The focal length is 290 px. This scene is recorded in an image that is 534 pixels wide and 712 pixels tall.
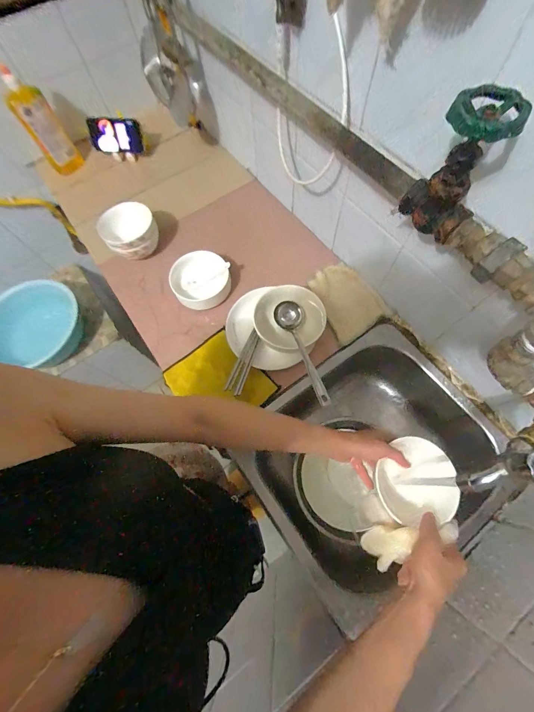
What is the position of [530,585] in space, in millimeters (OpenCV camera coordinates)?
(300, 262, 328)

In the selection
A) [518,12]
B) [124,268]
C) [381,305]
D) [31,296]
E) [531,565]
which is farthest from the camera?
[31,296]

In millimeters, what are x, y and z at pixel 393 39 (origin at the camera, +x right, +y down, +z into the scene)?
(137, -344, 313)

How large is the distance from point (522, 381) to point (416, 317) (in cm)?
24.9

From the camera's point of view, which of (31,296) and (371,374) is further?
(31,296)

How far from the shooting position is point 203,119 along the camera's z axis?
88.9cm

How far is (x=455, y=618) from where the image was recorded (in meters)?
0.35

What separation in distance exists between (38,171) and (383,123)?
876 millimetres

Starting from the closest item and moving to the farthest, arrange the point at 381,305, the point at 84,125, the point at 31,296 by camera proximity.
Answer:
the point at 381,305, the point at 84,125, the point at 31,296

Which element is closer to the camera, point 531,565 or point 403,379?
point 531,565

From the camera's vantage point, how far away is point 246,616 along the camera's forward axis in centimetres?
67.8

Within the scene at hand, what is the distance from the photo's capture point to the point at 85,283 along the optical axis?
3.693 feet

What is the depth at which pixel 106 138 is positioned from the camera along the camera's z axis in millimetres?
789

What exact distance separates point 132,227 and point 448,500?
752 mm

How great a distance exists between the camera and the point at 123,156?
0.78m

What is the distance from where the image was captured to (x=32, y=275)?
1.03m

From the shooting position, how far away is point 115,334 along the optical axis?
100.6 centimetres

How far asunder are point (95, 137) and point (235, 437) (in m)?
0.95

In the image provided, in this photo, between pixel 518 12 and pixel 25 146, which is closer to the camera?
pixel 518 12

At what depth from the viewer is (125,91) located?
27.44 inches

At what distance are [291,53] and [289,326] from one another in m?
0.43

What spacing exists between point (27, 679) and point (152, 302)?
59.5 centimetres

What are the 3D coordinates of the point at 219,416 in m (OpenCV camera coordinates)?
(-0.058, 0.074, 0.352)
